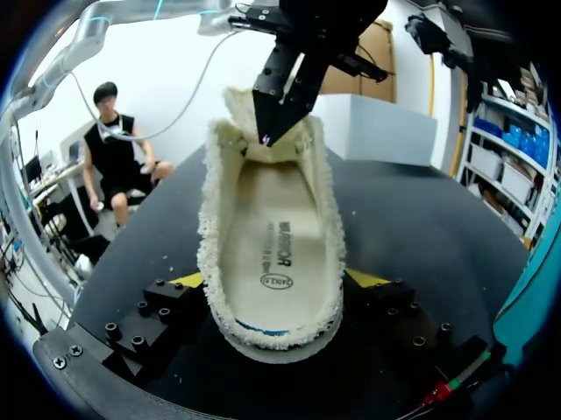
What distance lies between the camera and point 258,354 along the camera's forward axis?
6.5 centimetres

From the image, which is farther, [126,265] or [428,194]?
[428,194]

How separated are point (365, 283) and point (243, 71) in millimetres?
1604

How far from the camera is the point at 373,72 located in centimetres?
10.9

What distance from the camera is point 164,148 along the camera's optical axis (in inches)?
56.82

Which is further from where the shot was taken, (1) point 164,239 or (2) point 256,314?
(1) point 164,239

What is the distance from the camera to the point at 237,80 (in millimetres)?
1210

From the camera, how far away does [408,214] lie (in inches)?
7.77

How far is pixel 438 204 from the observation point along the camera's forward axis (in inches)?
8.68

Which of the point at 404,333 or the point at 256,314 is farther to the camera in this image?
the point at 256,314

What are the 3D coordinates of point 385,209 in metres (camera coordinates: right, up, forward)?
(0.133, -0.003, 0.210)

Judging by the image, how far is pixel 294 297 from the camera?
8.8 cm

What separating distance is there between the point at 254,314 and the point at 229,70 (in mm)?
1632

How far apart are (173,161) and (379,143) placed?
5.672 feet

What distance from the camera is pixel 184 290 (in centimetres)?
7.3

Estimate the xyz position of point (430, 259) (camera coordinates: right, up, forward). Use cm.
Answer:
(14.6, -5.1, 13.2)

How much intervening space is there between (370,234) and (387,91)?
1684 millimetres
